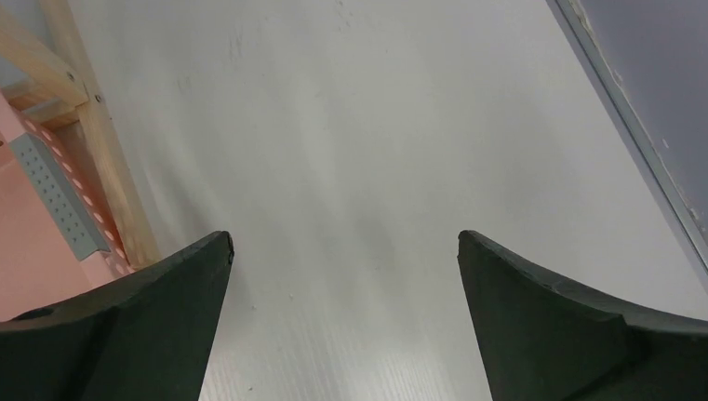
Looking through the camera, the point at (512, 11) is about 33.6 cm away.
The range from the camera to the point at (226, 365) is 26.2 cm.
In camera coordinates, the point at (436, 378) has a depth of 26.4 cm.
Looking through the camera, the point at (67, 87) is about 26.0 cm away.
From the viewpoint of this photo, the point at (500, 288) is 11.0 cm away.
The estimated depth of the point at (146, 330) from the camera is 8.7 cm.
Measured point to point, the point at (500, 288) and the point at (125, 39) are 34.5 cm apart.
